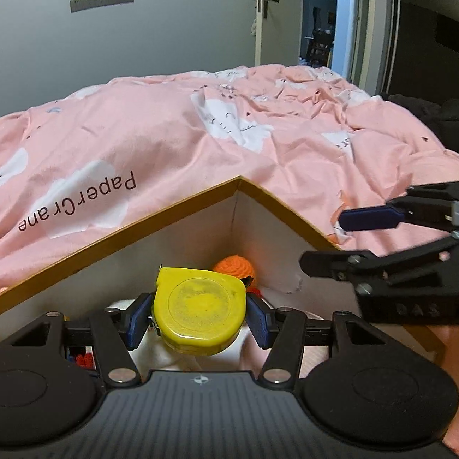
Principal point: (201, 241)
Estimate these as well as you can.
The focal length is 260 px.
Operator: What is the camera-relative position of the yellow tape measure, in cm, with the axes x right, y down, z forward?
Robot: (0.0, 3.9, 12.8)
